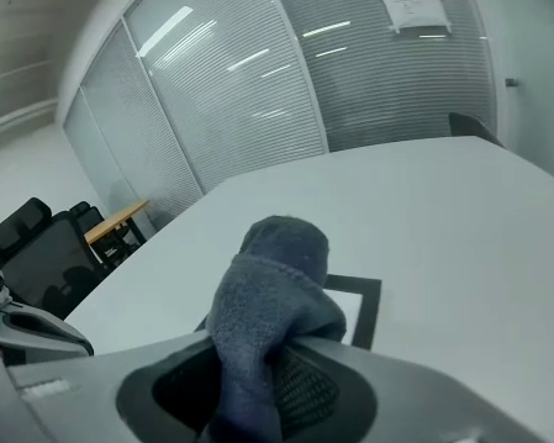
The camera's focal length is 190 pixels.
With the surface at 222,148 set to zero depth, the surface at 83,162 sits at 0.60 meters.
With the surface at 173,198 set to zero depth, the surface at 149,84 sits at -0.62 meters.
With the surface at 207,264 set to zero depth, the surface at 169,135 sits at 1.10 meters.
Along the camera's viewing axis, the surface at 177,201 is 1.78 meters out.
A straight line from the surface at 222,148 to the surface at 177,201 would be 0.84 meters long.
